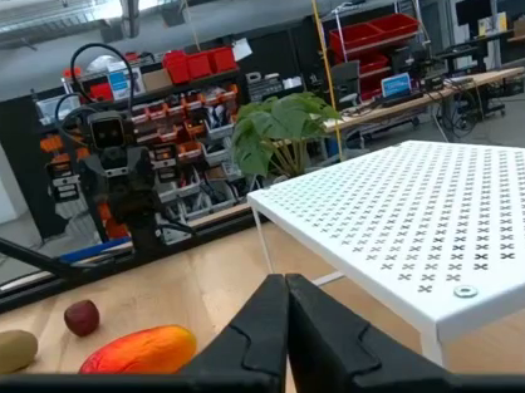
What forward distance along the gripper's axis separates the fingertips from the white perforated stand located at x=469, y=229? Measure in cm. Answer in JSON.
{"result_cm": 12.3}

Where does the white perforated stand located at x=469, y=229 sit laterally compared with the fingertips? Measure in cm. Answer in JSON. Use signs: + is right.
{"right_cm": 12.2}

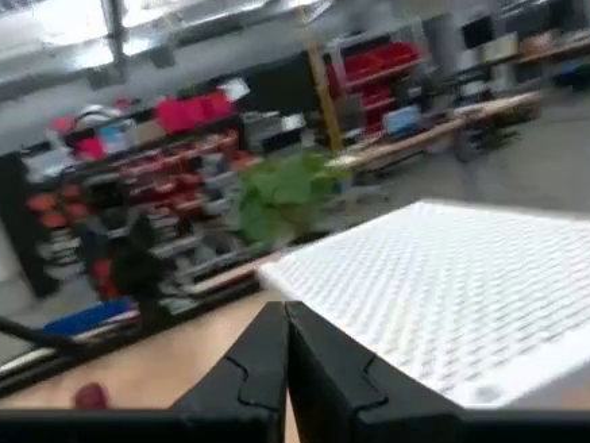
What forward distance along the gripper's axis separates the fingertips from the white perforated stand located at x=502, y=301? Measure in cm. Answer in JSON.
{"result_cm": 13.7}

Where does the white perforated stand located at x=502, y=301 sit laterally compared with the fingertips? Measure in cm. Answer in JSON. Count right as positive.
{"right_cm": 14.9}

